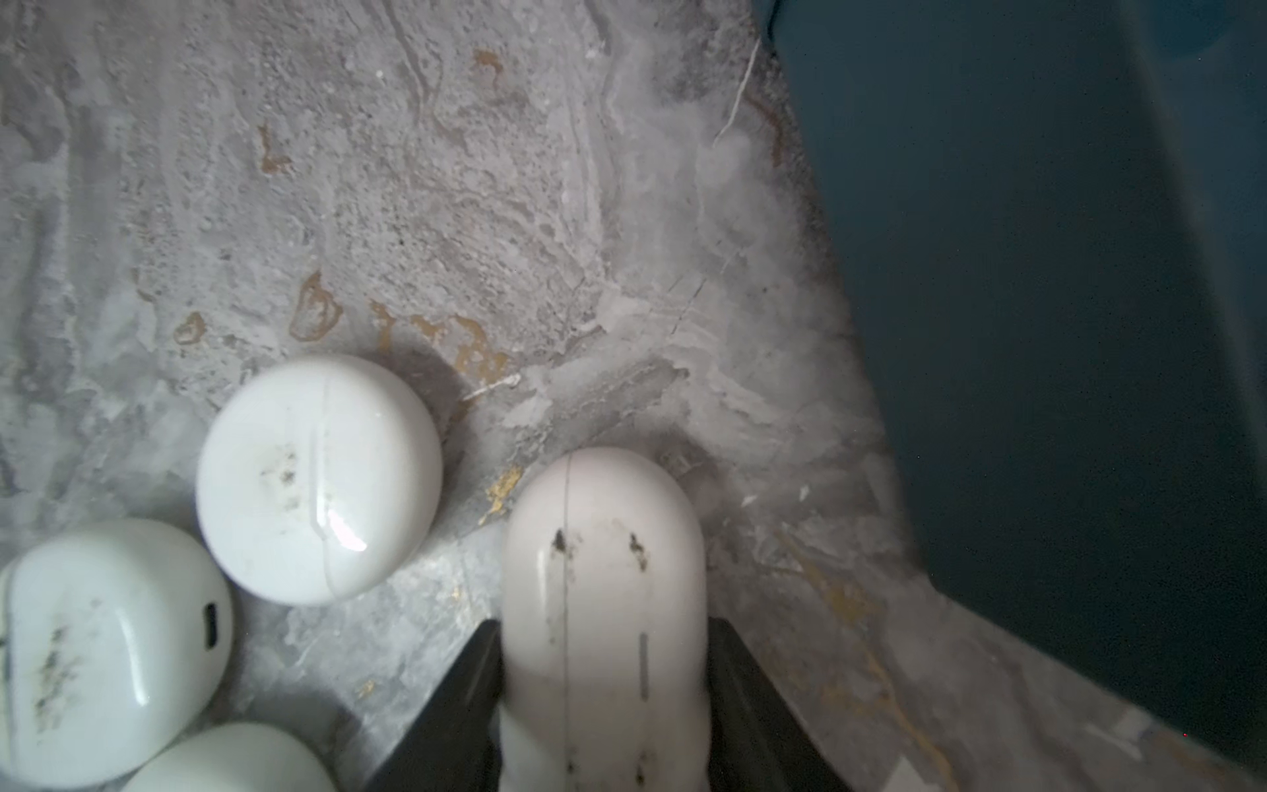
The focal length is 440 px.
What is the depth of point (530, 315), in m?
0.11
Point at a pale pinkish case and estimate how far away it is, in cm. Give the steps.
Position in the image: (602, 583)
Edges: (501, 619), (707, 619)
Size in the image = 707 - 501 = 206 px
Physical size ≈ 3.7 cm
Depth = focal length × physical size / size in the image = 440 × 3.7 / 206 = 7.9 cm
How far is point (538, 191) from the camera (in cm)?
11.4
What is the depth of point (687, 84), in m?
0.11
